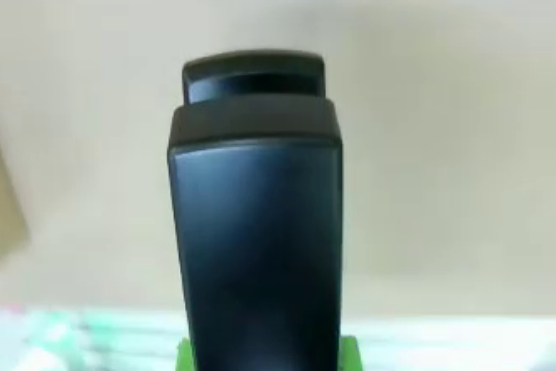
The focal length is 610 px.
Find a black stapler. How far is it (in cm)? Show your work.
Location: (256, 251)
Edge pixels: (184, 295), (341, 295)
Apparent span = 341 - 184 = 157 px
True span ≈ 2.8 cm
Depth = focal length × true span / apparent span = 610 × 2.8 / 157 = 10.9 cm
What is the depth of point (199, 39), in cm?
23.9
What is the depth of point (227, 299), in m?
0.107
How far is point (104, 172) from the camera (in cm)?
29.2
